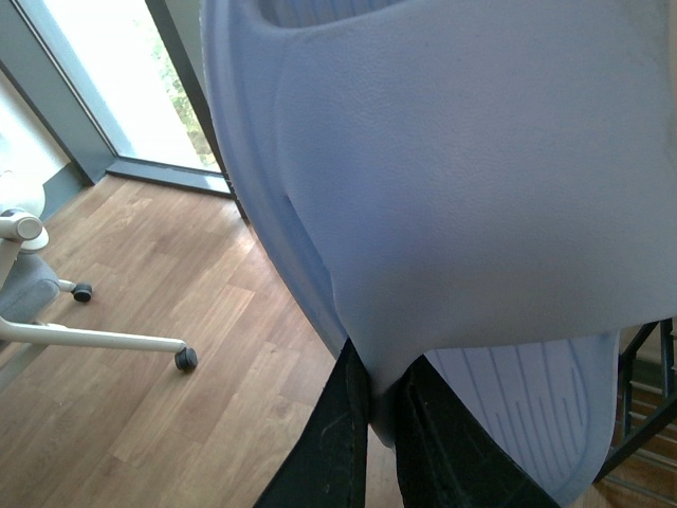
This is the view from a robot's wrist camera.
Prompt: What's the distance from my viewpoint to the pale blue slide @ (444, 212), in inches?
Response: 2.9in

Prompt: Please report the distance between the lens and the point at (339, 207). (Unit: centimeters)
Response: 8.0cm

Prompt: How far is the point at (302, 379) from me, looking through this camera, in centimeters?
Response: 92.8cm

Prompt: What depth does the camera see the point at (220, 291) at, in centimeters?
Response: 113.9cm

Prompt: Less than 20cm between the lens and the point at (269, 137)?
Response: yes

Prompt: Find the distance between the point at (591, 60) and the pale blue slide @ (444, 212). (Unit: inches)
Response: 1.4in

